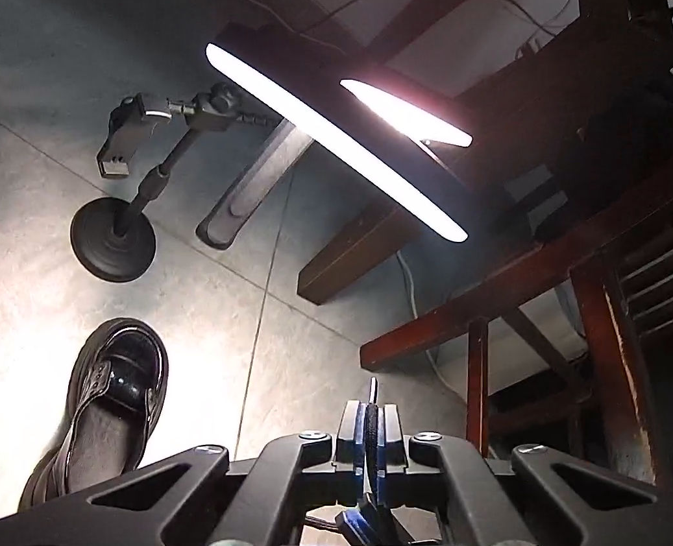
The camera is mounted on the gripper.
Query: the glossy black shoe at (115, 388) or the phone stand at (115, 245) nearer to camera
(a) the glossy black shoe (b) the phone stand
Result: a
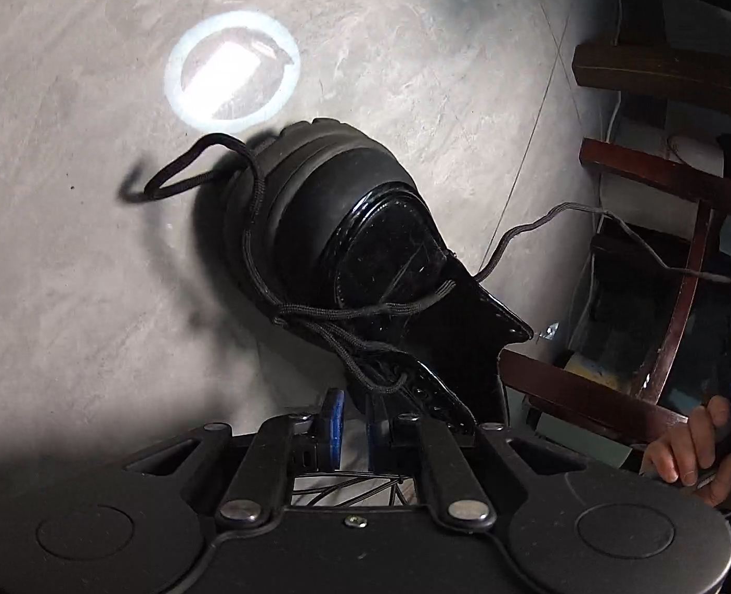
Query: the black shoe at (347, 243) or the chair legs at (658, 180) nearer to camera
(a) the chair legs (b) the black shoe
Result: b
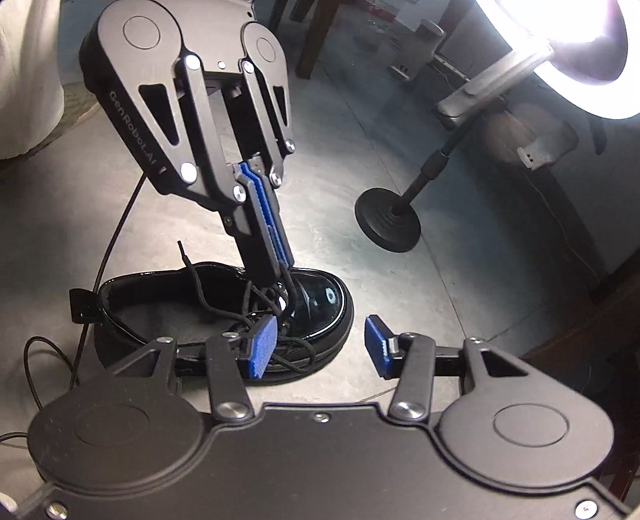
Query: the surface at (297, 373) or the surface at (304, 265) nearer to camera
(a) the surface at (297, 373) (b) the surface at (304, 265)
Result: a
